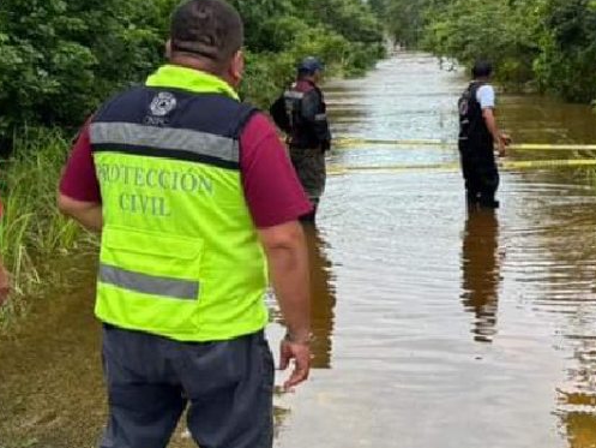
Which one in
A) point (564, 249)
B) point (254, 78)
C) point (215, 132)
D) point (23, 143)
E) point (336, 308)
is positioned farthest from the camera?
point (254, 78)

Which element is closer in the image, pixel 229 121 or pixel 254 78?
pixel 229 121

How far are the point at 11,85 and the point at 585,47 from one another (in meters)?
16.8

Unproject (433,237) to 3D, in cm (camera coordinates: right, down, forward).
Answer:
(121, 12, 903)

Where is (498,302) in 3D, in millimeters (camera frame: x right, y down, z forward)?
(1356, 527, 6800)

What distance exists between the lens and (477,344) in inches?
232

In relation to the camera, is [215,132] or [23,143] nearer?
[215,132]

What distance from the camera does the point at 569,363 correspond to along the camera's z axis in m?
5.46

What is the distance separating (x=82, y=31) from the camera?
10.9 meters

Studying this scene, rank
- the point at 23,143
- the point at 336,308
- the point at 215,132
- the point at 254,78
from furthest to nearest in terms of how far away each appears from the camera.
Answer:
the point at 254,78 > the point at 23,143 > the point at 336,308 > the point at 215,132

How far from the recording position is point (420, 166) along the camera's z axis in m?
13.4

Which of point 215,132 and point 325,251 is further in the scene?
point 325,251

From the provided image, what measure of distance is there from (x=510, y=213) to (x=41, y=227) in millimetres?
4524

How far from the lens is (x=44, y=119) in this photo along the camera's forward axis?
11.0m

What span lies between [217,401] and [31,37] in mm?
7640

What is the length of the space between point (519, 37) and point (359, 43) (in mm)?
29815

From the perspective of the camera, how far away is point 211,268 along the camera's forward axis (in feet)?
9.08

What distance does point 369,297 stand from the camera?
23.1 ft

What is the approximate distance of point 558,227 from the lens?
9257mm

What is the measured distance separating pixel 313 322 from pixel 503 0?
3225 cm

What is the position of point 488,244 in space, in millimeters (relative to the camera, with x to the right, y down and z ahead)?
(1645, 176, 8684)

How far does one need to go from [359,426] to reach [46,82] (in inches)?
229

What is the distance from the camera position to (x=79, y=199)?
307cm
